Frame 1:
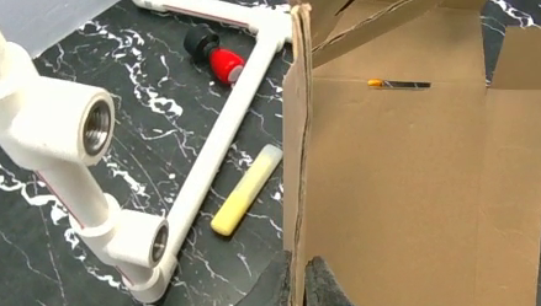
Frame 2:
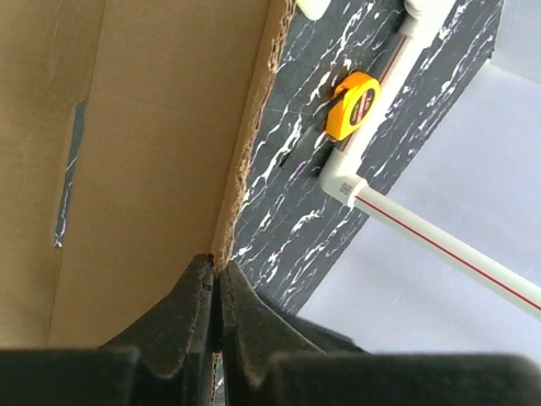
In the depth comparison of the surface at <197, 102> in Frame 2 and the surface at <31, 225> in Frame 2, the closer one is the surface at <197, 102> in Frame 2.
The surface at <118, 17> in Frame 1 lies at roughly 73.4 centimetres from the camera.
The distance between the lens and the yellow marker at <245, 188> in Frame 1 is 56.6 centimetres.
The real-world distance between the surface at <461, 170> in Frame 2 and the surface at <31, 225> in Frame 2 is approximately 75.0 centimetres.
